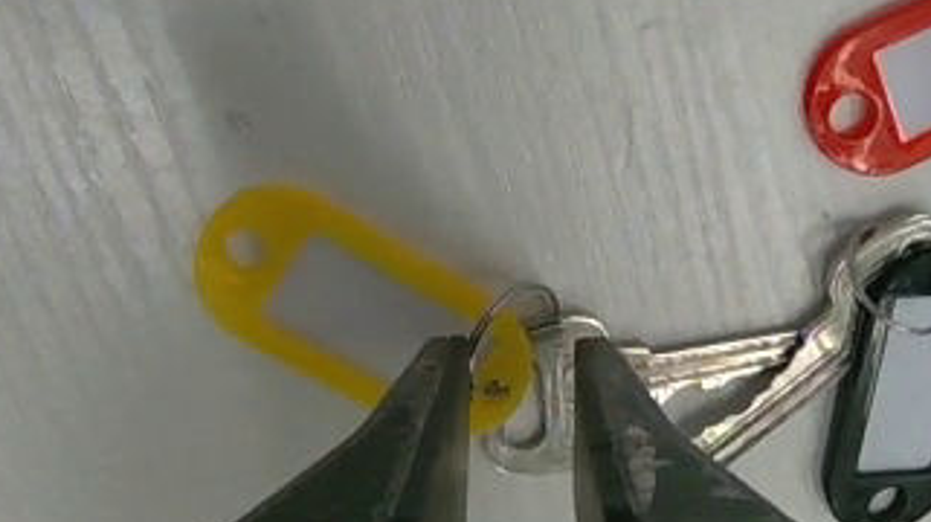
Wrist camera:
If the arm adds an item to the left end of the row formed by the yellow-tagged key located at 320,288 and the black-tagged key located at 906,395, which one does it go next to, the black-tagged key located at 906,395 or the yellow-tagged key located at 320,288?

The yellow-tagged key

Suppose the black-tagged key located at 906,395 and the yellow-tagged key located at 320,288 switched positions. On which side of the yellow-tagged key located at 320,288 would the black-tagged key located at 906,395 then be, right or left?

Left

